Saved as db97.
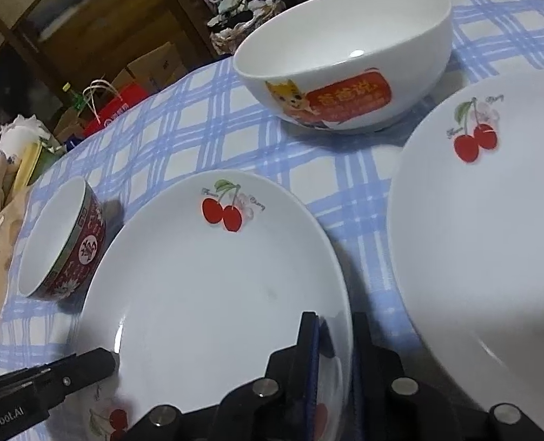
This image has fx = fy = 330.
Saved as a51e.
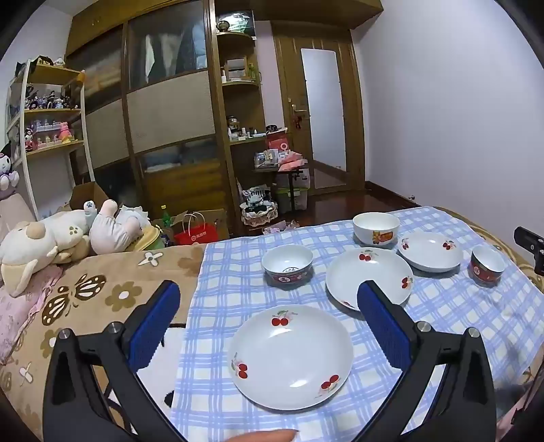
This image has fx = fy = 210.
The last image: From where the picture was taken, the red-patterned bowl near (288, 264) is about 48.8 centimetres away.
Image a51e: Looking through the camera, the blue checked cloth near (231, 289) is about 42.7 centimetres away.
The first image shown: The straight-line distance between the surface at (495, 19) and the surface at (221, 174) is 24.3 centimetres.
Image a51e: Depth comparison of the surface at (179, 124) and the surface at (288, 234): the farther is the surface at (179, 124).
